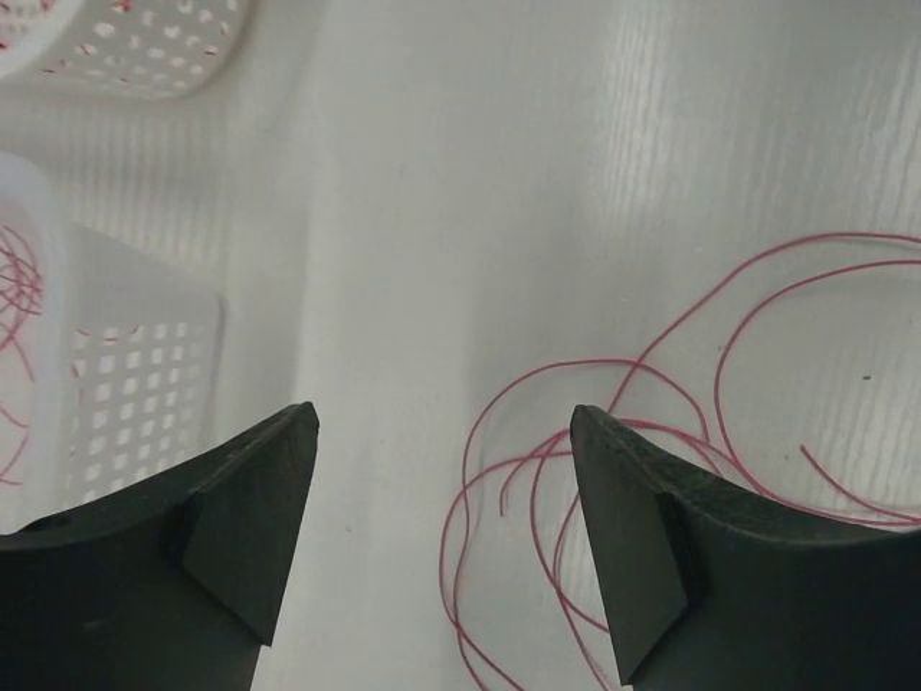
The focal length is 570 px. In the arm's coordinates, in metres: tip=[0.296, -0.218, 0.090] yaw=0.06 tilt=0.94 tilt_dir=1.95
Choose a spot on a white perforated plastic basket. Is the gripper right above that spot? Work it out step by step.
White perforated plastic basket: pixel (104, 409)
Going straight down, the gripper lands at: (529, 392)
Error right in the image ≈ -0.132 m
Error up in the image ≈ -0.004 m
Image right, in the arm's axes = (cos(yaw), sin(yaw)) = (cos(0.06), sin(0.06)) = (0.998, 0.060)
Image up, in the arm's axes = (-sin(yaw), cos(yaw)) = (-0.060, 0.998)
Move = error right * image right + error up * image up = -0.132 * (0.998, 0.060) + (-0.004) * (-0.060, 0.998) = (-0.131, -0.012) m
Goal = tip + move = (0.296, -0.218) + (-0.131, -0.012) = (0.165, -0.230) m
Length of the move = sqrt((-0.131)^2 + (-0.012)^2) = 0.132 m
Lined up (within 0.02 m)? 0.132 >= 0.02, so no
